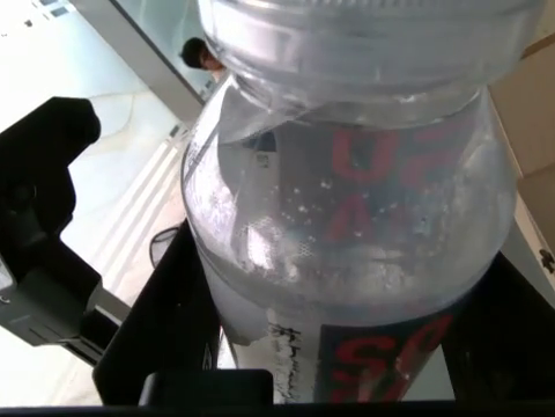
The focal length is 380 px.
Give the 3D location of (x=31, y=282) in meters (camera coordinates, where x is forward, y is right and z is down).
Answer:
(0.222, -0.142, 0.043)

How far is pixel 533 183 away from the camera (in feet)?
2.530

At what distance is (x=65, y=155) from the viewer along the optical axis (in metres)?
0.194

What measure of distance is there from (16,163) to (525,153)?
83.5cm

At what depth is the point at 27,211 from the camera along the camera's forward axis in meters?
0.179

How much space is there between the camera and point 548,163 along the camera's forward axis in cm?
73.7

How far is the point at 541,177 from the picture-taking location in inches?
29.88

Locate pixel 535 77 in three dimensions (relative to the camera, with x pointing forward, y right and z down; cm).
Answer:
(64.8, 45.2, -22.9)

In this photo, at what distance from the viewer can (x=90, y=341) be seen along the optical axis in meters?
0.268

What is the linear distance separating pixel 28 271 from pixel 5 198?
6.9 centimetres

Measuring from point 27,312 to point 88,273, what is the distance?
4.1 centimetres

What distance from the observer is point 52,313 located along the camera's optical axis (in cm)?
24.2

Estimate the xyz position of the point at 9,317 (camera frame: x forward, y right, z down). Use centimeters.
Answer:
(24.7, -17.2, 7.0)

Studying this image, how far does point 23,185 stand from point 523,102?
778 mm

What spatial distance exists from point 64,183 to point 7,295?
0.088m

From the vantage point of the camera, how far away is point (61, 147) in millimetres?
192

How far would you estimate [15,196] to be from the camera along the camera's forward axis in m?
0.170
